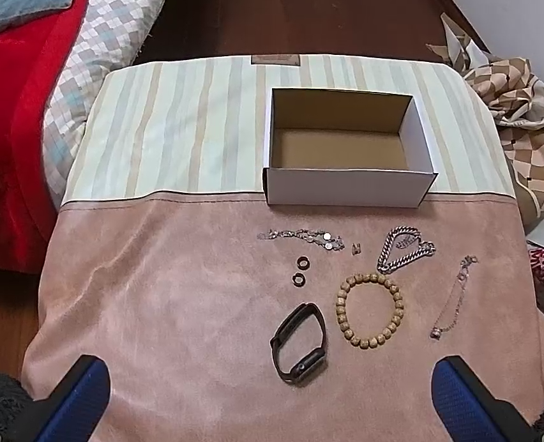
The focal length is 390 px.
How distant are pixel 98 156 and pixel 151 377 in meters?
0.292

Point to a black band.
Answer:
(299, 343)

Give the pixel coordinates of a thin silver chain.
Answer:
[454, 299]

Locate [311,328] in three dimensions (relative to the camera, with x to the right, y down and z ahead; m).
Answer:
(0.039, 0.104, 0.368)

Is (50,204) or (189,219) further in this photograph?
(50,204)

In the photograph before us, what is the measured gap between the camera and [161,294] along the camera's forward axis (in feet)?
1.262

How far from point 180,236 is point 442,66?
48.3cm

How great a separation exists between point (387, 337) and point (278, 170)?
0.195m

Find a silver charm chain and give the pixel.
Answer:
(303,234)

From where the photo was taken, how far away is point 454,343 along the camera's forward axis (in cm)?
35.7

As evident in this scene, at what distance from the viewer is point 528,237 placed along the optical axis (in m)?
0.755

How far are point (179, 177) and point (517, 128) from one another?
0.824 metres

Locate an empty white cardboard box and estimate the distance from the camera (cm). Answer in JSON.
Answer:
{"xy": [348, 189], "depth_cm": 40.3}

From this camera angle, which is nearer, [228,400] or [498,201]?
[228,400]

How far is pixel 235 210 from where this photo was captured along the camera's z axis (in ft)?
1.420

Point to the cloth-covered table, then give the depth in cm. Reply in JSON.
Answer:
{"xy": [163, 353], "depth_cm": 35.5}

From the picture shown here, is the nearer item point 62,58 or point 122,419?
point 122,419

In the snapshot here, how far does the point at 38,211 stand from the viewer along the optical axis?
511mm

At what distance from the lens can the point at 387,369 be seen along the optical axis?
1.138ft

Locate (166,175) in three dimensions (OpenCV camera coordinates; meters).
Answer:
(-0.126, -0.055, 0.455)

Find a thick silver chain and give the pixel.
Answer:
[405,248]

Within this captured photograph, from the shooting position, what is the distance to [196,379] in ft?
1.127

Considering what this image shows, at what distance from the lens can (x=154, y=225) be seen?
42.2 centimetres
